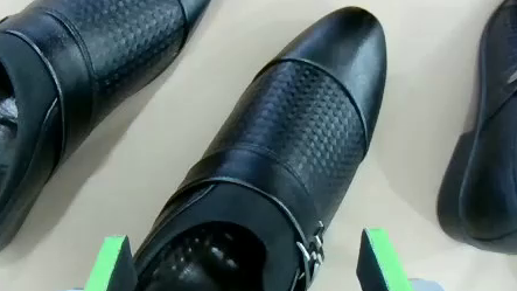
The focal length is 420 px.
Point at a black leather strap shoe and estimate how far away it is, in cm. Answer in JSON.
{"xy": [230, 255], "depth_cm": 17.0}
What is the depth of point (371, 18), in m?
0.258
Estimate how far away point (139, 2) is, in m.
0.216
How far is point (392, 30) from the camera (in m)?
0.292
